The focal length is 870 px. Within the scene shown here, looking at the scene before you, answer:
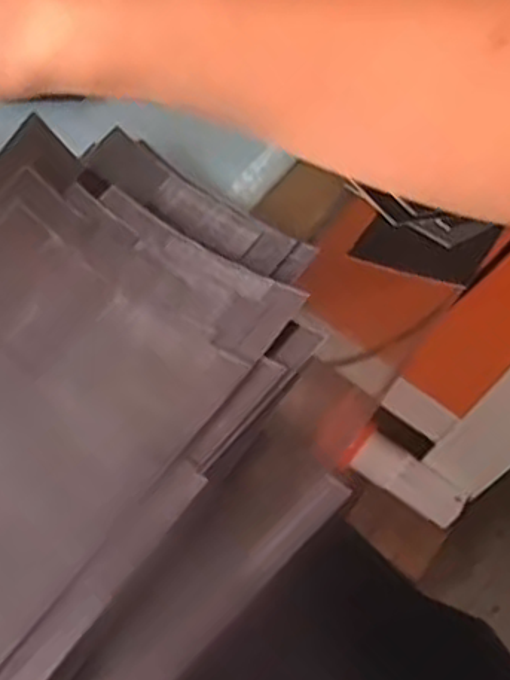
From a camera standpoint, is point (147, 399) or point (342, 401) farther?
point (342, 401)

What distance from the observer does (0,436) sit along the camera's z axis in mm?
297

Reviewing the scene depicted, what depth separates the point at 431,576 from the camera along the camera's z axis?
112.4 cm

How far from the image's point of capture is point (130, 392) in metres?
0.312

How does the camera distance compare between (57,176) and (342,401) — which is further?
(342,401)

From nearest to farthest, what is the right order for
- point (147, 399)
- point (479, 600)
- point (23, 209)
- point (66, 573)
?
point (66, 573)
point (147, 399)
point (23, 209)
point (479, 600)

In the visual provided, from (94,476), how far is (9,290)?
0.273ft

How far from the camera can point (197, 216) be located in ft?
1.235

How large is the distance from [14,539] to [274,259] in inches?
6.21

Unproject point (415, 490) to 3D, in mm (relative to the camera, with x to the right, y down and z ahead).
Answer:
(200, 190, 1116)

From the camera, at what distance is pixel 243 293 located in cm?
34.4

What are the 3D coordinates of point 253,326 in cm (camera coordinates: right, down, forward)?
(-0.1, -0.5, 33.1)

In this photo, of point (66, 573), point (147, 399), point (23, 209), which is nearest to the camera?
point (66, 573)

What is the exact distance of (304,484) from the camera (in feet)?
0.965

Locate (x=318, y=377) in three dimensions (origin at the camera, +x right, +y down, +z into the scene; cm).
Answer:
(7.9, 4.8, 111.0)

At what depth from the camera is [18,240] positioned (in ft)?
1.099

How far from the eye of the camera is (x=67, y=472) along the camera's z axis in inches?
11.53

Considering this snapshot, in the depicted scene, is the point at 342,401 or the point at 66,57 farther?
the point at 342,401

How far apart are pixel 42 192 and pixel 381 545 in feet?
2.914

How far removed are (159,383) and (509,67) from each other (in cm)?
15.3

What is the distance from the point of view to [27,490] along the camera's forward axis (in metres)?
0.288

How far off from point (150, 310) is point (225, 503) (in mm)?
86

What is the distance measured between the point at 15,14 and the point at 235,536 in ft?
0.603
